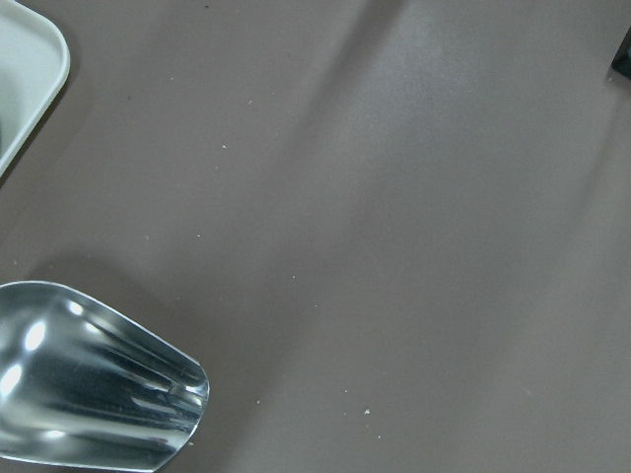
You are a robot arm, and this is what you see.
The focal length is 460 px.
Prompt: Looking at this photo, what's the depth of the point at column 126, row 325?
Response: 27.2 centimeters.

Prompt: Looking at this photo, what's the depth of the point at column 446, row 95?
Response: 32.7 centimeters.

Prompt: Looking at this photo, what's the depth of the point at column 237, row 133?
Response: 31.5 centimeters.

